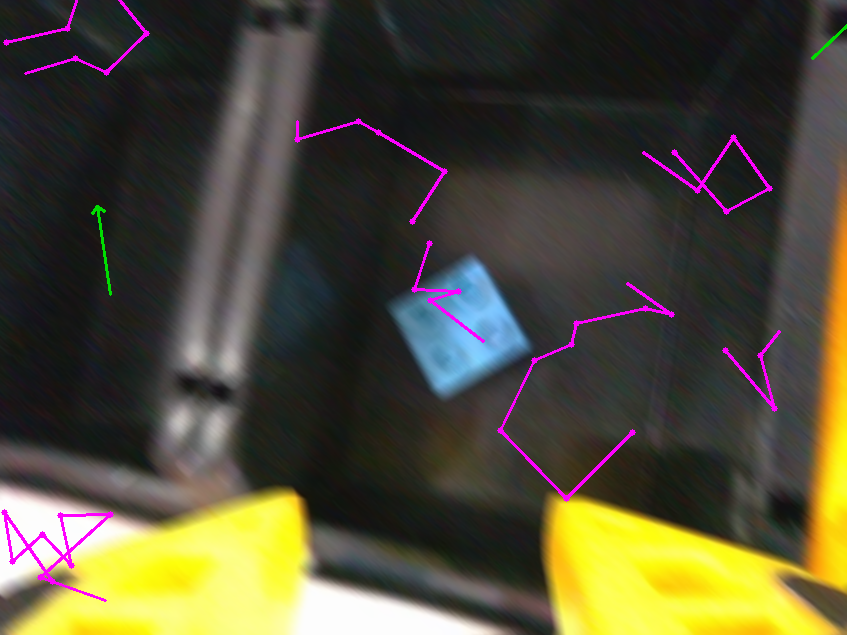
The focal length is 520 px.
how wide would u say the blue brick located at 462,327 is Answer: 32 mm
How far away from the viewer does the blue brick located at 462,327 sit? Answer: 159 mm
